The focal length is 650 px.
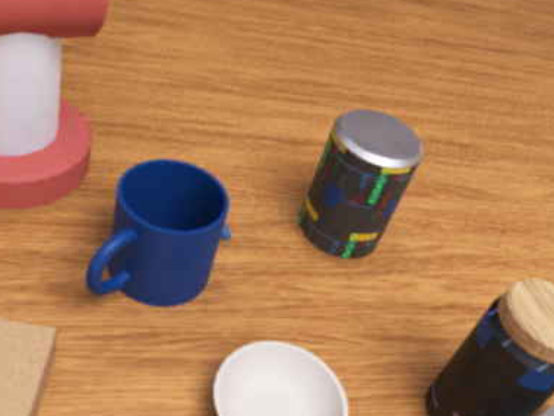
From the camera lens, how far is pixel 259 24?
33.65 inches

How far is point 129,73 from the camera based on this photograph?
686mm

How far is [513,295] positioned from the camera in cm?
38.9

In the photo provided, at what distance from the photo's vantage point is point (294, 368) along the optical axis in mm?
441

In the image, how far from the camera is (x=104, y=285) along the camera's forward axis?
0.43 m

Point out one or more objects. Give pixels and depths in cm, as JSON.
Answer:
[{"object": "bowl", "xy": [281, 403], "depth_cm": 42.9}, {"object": "jar", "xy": [509, 365], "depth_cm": 38.4}, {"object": "can", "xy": [358, 183], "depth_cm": 50.0}]

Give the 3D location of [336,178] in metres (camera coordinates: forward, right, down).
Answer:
(0.509, 0.047, -0.023)

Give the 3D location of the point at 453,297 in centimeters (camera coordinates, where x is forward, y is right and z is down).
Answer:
(55.8, 15.2, 7.7)

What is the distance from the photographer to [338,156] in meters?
0.50

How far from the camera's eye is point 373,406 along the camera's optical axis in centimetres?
45.2

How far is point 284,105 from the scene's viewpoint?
71.9 cm
